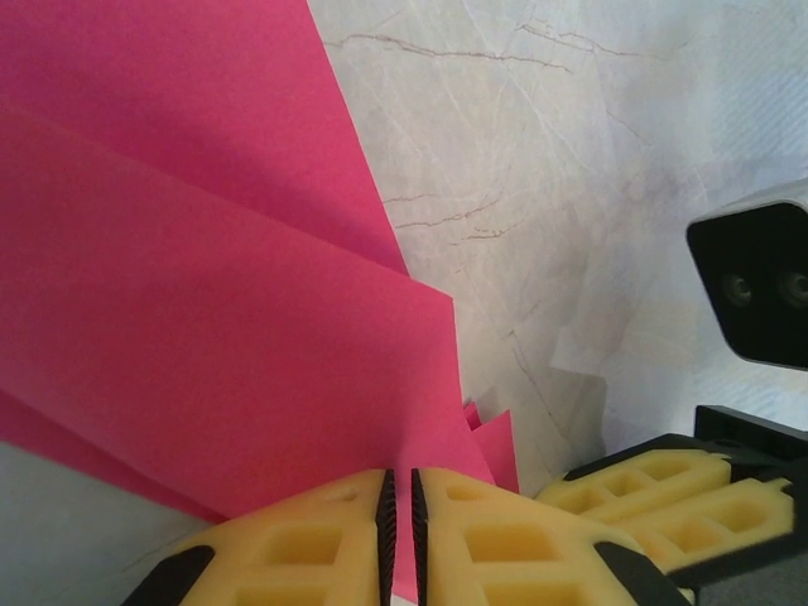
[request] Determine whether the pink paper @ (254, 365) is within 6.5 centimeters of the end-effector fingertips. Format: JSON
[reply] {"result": true}
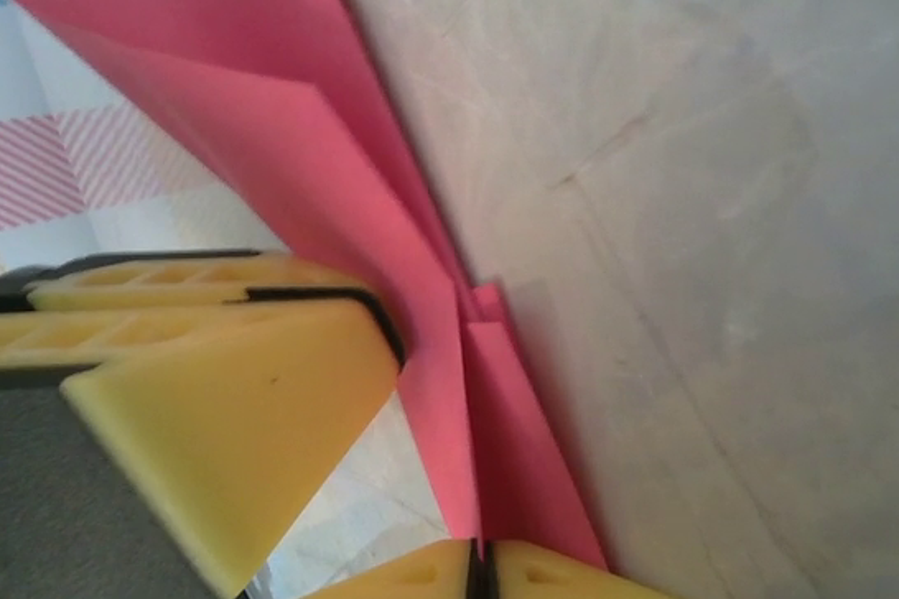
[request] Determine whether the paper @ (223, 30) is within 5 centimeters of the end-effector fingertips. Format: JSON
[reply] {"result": false}
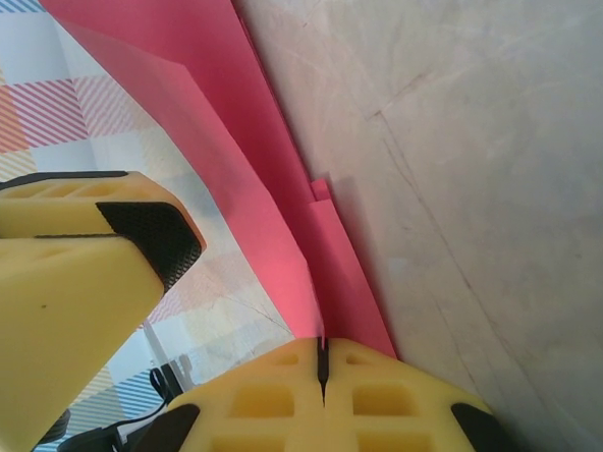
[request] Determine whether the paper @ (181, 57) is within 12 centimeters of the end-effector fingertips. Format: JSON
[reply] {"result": true}
